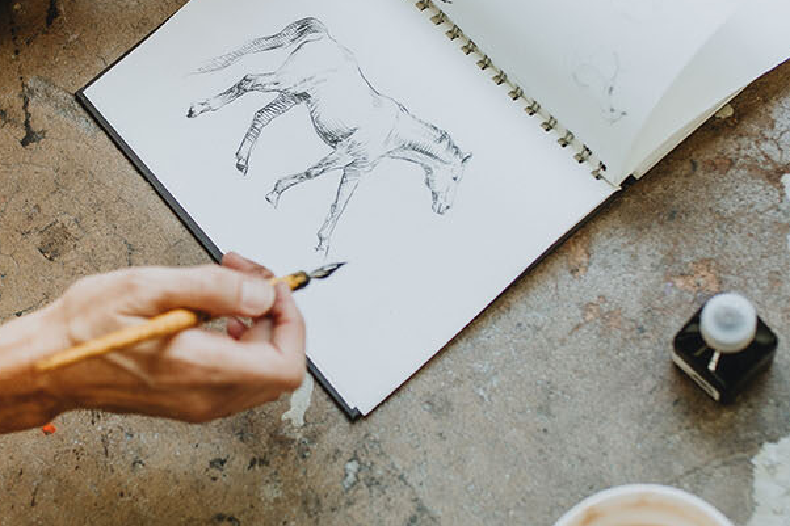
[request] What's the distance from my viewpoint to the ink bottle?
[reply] 0.653 metres
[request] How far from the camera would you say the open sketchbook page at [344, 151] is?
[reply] 0.736 metres
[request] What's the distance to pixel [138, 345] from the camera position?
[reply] 0.638 metres
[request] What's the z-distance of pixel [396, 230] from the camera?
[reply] 0.722 metres
